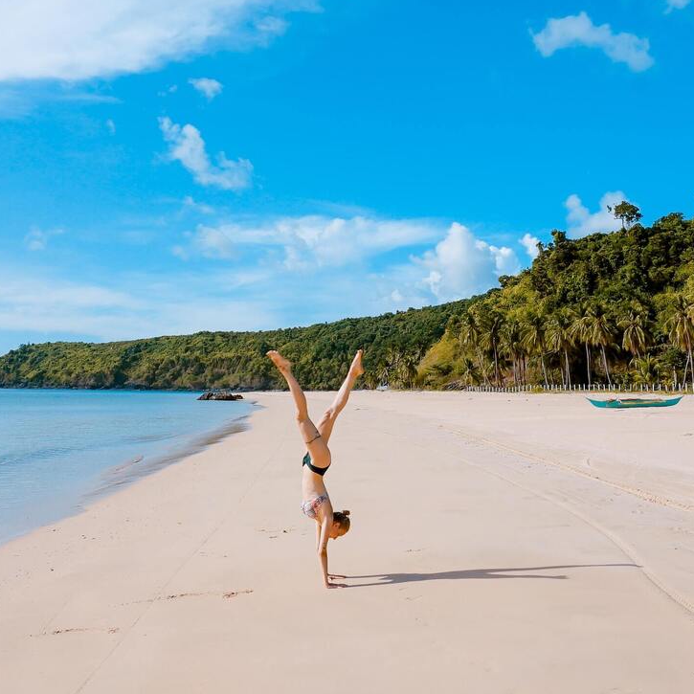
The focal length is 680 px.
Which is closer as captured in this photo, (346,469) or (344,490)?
(344,490)

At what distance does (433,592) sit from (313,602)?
3.78 feet

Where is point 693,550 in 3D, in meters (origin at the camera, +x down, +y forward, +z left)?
(2.31, 7.71, -3.93)

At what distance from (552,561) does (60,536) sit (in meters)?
7.64

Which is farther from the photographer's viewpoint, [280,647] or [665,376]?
[665,376]

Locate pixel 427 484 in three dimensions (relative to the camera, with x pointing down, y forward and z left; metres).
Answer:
(2.73, 13.66, -1.61)

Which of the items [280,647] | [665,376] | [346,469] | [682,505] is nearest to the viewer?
[280,647]

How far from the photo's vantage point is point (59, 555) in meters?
9.57

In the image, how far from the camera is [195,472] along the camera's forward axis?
1903 cm

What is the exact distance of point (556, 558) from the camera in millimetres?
7702

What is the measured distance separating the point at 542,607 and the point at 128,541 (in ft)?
20.6

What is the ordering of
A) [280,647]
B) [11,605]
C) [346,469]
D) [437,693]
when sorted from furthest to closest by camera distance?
1. [346,469]
2. [11,605]
3. [280,647]
4. [437,693]

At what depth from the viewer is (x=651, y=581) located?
6649 mm

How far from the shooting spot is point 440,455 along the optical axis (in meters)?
19.0

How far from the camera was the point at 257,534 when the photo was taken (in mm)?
9711

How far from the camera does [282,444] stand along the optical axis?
85.7 feet

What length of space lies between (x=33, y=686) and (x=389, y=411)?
46.2 meters

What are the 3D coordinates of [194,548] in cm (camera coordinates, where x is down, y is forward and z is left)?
(262, 920, 198)

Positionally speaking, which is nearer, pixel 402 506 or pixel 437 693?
pixel 437 693

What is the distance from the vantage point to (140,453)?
91.8 ft

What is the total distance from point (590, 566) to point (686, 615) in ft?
5.40

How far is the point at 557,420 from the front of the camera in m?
31.2

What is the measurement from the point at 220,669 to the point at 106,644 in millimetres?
1234
